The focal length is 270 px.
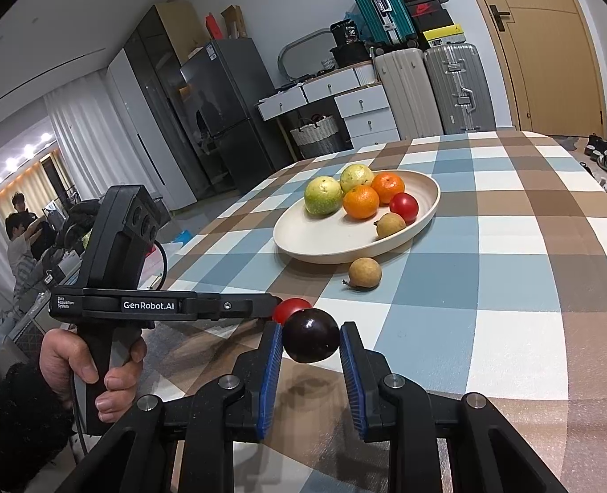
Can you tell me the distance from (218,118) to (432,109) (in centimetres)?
225.2

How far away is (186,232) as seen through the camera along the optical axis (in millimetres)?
1620

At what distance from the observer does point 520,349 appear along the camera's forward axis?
0.419ft

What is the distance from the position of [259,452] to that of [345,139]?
2419mm

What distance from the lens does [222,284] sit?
35.4cm

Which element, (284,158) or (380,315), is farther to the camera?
(284,158)

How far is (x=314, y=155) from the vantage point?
7.780 ft

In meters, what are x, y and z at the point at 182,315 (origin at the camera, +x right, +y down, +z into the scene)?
(-0.081, 0.045, 0.166)

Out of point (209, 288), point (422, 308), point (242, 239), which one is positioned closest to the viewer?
point (422, 308)

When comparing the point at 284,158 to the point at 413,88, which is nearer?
the point at 413,88

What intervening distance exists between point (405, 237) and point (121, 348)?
10.28 inches

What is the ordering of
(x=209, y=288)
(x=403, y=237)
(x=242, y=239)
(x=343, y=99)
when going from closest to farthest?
1. (x=403, y=237)
2. (x=209, y=288)
3. (x=242, y=239)
4. (x=343, y=99)

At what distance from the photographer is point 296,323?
12.0 centimetres

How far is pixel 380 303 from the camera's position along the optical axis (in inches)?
8.68

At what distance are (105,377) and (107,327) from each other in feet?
0.124

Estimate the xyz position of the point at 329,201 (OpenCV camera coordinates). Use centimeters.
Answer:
(3.5, -6.3, 37.3)

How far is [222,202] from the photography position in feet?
10.986

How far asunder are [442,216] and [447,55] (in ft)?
5.773

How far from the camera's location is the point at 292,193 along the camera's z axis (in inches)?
22.46

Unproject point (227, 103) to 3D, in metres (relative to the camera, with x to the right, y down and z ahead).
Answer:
(-0.824, -1.559, 2.588)

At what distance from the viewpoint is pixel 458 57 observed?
1.249m

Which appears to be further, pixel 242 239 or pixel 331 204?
pixel 242 239

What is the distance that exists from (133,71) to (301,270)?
4658mm
